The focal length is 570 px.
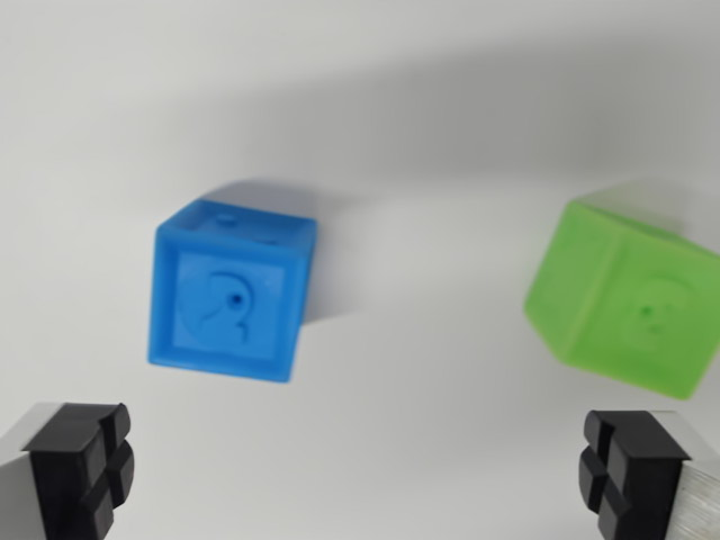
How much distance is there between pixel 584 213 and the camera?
0.762ft

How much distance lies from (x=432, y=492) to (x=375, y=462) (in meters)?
0.035

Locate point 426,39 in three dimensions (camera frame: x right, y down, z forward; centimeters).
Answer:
(2.3, -9.3, 22.9)

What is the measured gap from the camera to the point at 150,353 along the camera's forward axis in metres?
0.212

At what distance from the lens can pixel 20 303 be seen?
0.263 metres

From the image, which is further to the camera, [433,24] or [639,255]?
[433,24]

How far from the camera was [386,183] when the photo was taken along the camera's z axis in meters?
0.247

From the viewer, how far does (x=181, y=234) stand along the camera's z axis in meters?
0.202

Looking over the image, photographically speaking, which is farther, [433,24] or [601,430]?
[433,24]

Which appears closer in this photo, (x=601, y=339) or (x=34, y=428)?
(x=34, y=428)

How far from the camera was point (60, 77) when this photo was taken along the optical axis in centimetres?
23.3

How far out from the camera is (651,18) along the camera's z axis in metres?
0.227

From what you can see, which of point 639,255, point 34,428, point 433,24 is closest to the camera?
point 34,428

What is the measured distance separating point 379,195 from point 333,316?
0.200ft

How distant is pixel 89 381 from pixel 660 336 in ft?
0.829

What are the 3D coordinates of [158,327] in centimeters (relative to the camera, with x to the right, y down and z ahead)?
(-7.8, 2.1, 21.1)

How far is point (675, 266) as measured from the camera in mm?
206

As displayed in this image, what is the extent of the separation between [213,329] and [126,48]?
119 millimetres

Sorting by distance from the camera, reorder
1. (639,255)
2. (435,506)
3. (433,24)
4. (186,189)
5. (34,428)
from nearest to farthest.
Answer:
1. (34,428)
2. (639,255)
3. (433,24)
4. (186,189)
5. (435,506)

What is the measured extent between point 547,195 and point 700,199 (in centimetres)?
6.6

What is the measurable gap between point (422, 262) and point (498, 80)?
0.083m

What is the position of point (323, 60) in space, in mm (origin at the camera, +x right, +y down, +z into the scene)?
(-19, -86, 231)

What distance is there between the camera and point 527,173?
0.246 meters
